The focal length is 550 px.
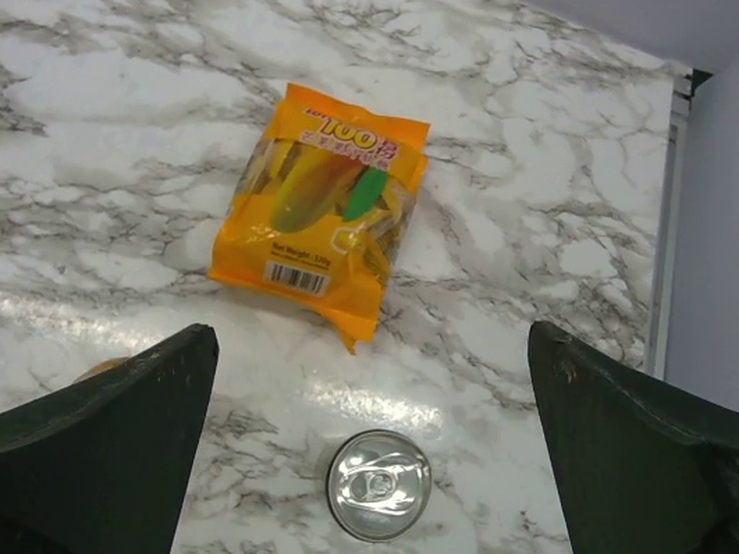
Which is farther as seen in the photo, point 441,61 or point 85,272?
point 441,61

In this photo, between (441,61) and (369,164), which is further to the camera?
(441,61)

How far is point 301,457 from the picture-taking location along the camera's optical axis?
16.50 inches

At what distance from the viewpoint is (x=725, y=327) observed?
1.508 feet

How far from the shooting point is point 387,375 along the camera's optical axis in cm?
44.7

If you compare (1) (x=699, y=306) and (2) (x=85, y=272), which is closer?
(2) (x=85, y=272)

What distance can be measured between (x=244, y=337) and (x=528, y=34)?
0.431 metres

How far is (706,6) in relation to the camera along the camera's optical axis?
0.525 m

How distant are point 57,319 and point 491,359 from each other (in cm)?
34.4

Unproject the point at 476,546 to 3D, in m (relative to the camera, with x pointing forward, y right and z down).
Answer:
(0.421, 0.083, 0.208)

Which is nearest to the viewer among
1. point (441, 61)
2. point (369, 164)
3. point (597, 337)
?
point (369, 164)

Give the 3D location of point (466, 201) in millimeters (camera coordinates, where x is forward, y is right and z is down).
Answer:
(503, 91, -70)

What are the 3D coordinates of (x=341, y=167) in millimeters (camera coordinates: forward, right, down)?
(405, -20, -81)

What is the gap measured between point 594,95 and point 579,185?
113mm

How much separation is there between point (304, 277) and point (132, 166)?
0.619 feet

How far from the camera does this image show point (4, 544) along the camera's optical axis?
0.073m

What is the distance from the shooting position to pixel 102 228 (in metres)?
0.443

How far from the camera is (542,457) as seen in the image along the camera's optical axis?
1.469 feet

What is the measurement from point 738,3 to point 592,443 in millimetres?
603

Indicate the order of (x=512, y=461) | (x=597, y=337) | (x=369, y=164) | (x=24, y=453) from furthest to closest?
(x=597, y=337) > (x=512, y=461) > (x=369, y=164) > (x=24, y=453)

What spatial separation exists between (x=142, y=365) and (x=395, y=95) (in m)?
0.457

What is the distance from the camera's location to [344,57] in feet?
1.720

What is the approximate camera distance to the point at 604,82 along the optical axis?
0.571m
